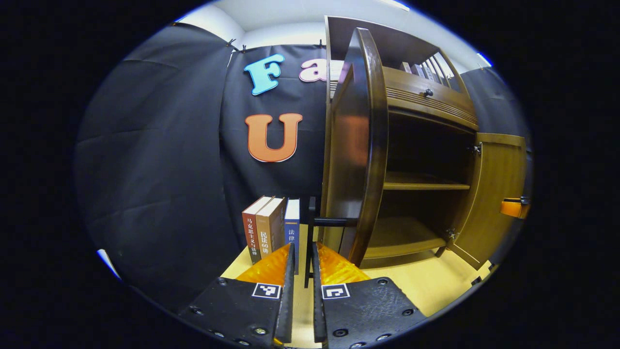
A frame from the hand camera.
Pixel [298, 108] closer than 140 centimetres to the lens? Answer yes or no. yes
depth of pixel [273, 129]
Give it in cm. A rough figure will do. about 75 centimetres
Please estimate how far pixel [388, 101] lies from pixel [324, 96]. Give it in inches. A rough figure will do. about 20 inches
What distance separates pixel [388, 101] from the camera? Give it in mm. about 289 millimetres
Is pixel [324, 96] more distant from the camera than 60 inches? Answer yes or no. no
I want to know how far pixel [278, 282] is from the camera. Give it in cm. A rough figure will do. about 7 centimetres
